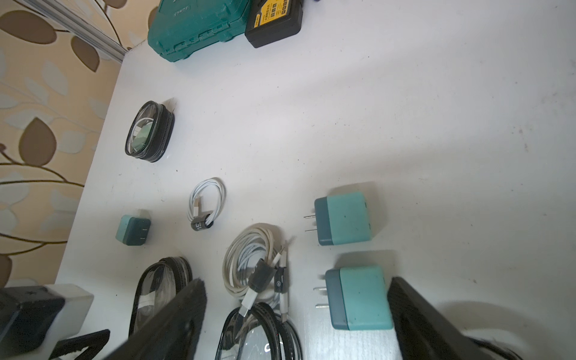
### Robot gripper question: is the filled pouch at column 149, row 131 more than 20 cm from the fingertips in a straight line?
(A) Yes (B) No
A

### Which side of the small coil at column 194, row 206 are the jaws on in the picture, left or right?
(A) left (B) right
B

### To get the filled pouch at column 149, row 131 to the small coil at column 194, row 206, which way does it have to go in the frame: down or up?
(A) up (B) down
B

